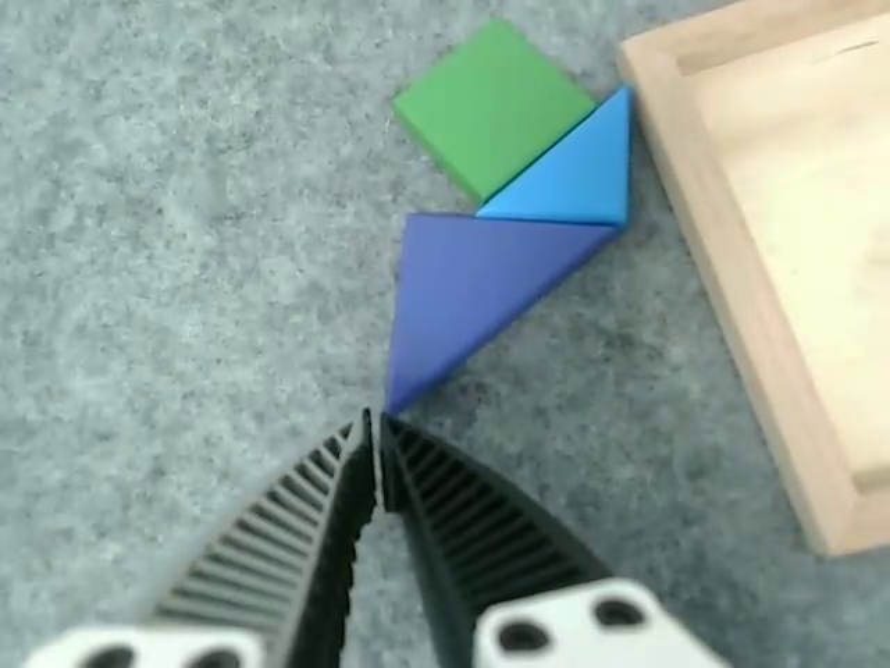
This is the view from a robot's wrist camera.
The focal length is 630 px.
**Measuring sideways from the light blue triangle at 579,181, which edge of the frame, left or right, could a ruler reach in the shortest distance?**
Right.

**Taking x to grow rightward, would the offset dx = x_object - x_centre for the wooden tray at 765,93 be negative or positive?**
Positive.

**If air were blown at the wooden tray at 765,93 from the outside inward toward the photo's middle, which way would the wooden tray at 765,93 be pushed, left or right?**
Left.

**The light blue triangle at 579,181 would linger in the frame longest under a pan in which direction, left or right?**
Right.

